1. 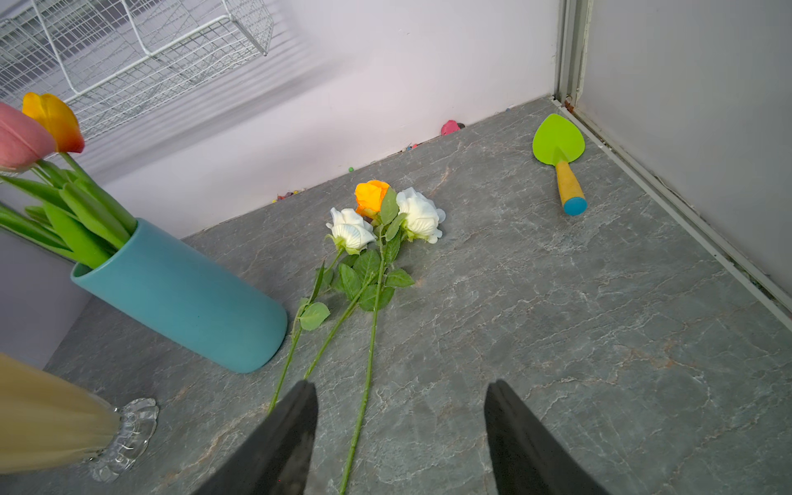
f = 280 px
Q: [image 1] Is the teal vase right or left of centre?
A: left
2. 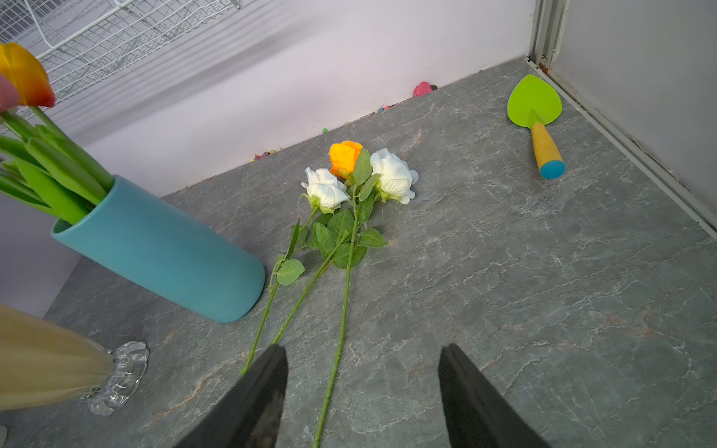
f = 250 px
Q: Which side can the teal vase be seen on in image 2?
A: left
